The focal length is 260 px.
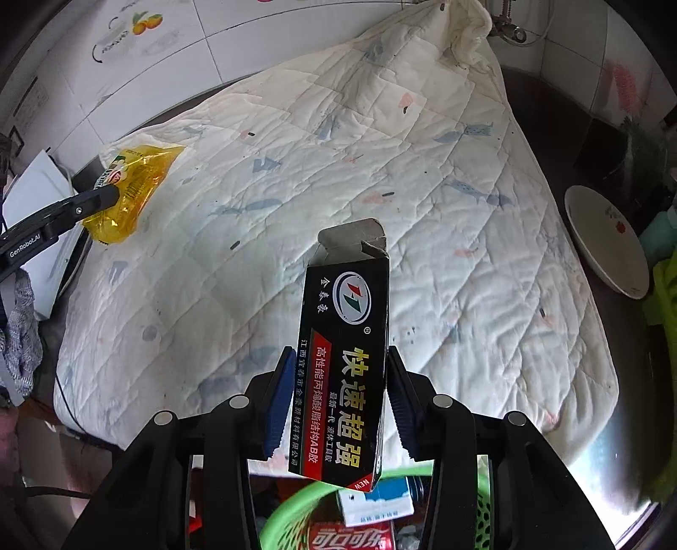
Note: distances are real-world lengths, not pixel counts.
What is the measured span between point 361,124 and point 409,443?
379 mm

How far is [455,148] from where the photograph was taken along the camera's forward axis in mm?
288

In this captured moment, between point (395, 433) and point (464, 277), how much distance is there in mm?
147

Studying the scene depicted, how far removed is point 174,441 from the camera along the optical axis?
5.5 centimetres

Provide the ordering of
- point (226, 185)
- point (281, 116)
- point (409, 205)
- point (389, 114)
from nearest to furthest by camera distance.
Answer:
point (409, 205), point (389, 114), point (226, 185), point (281, 116)

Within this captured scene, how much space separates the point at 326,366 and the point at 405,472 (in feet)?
0.517

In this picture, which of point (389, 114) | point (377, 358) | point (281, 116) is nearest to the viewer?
point (377, 358)

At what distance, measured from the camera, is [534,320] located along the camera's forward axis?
0.187 m

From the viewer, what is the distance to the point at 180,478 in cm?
4.9

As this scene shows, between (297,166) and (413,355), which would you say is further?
(297,166)

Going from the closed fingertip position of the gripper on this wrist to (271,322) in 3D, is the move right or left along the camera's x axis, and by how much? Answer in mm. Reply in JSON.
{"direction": "left", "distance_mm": 60}

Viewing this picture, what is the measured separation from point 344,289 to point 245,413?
0.211 ft

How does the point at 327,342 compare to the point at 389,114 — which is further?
the point at 389,114

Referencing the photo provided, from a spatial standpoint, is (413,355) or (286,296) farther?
(286,296)

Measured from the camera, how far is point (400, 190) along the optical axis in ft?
0.912

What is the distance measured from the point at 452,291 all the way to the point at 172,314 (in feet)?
0.932

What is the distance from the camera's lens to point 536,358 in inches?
6.72

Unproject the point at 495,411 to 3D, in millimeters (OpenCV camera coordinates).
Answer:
(124, 97, 160)

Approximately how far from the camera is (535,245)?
0.219 m

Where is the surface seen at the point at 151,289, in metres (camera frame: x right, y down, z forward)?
(-0.231, 0.001, 0.263)

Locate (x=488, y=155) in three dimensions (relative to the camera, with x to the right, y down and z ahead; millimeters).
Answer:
(198, -176, 269)

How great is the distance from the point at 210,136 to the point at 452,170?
41.6 centimetres

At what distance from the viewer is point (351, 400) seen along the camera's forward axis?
9.5 cm

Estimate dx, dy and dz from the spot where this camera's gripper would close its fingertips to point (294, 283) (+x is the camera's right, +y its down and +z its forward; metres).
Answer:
(-0.041, -0.041, 0.109)

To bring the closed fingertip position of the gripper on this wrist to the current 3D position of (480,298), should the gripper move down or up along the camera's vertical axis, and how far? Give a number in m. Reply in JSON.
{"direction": "up", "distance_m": 0.028}

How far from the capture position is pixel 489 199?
254 millimetres

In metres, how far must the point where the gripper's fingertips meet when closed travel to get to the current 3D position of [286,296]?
0.118
